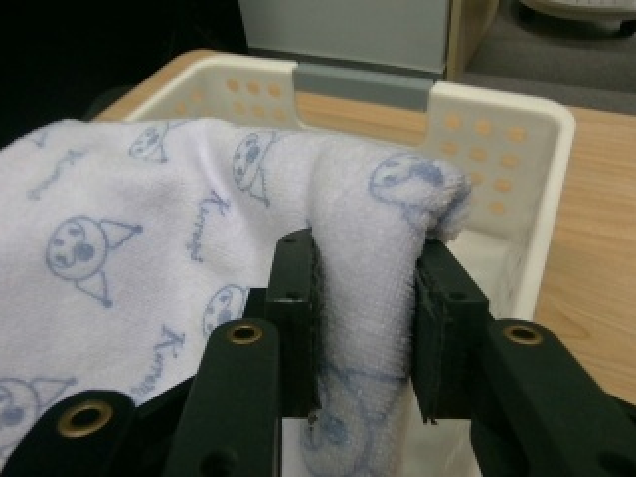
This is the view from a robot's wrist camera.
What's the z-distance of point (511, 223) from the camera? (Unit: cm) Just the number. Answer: 23.1
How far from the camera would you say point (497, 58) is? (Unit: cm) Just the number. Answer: 143.7
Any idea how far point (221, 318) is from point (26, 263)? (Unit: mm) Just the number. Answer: 55
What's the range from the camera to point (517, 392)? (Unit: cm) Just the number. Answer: 6.0
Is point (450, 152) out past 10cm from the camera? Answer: yes
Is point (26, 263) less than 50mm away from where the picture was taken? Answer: no
